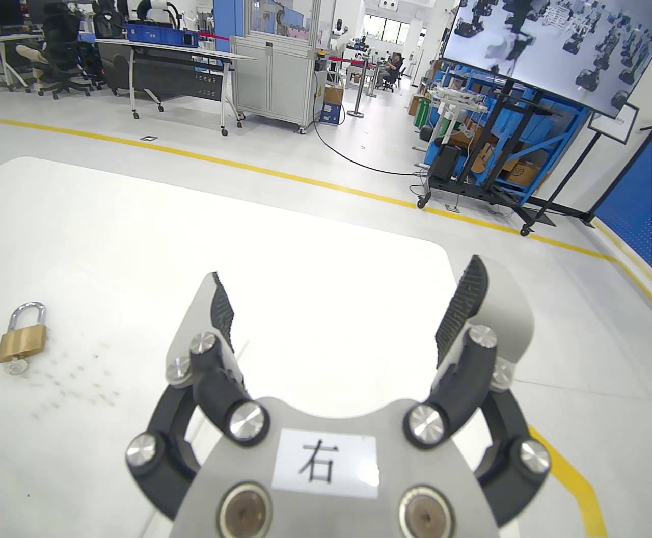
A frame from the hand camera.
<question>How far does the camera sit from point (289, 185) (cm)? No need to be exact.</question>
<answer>approximately 215 centimeters</answer>
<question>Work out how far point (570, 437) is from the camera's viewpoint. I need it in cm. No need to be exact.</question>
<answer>approximately 98 centimeters</answer>
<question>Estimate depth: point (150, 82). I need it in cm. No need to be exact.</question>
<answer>approximately 273 centimeters</answer>
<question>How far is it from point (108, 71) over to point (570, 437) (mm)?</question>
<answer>approximately 5817 millimeters</answer>
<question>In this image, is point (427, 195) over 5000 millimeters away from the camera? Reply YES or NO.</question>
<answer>NO</answer>
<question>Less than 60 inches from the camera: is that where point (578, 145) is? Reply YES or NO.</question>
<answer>NO</answer>
